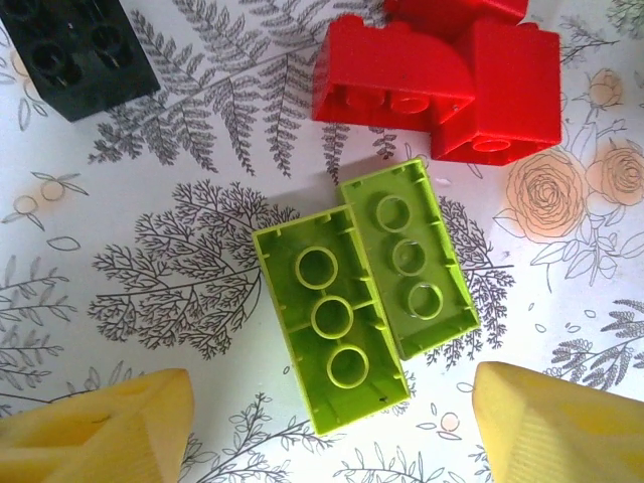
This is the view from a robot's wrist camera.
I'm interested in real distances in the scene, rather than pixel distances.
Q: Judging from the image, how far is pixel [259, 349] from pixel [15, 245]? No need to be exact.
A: 0.08 m
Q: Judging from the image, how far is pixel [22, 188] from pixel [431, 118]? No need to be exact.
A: 0.14 m
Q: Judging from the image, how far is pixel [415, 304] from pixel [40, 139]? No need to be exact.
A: 0.14 m
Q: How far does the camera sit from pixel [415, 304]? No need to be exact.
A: 0.14 m
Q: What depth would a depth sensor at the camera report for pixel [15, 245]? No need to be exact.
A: 0.12 m
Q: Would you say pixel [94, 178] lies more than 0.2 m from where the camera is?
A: no
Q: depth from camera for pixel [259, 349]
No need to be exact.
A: 0.14 m
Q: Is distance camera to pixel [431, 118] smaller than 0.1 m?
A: no
